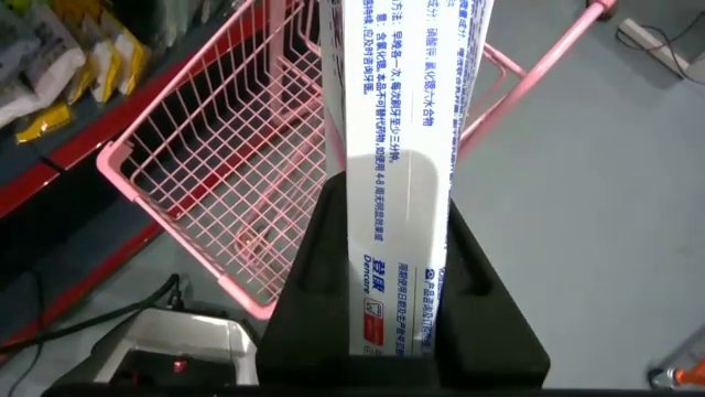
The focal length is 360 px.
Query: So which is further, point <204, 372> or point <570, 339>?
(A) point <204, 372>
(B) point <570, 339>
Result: B
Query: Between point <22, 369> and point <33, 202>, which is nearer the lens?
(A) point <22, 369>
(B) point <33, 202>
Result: B
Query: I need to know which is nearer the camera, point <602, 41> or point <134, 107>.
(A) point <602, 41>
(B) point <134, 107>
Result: B
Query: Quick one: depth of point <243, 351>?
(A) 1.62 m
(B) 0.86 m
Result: B
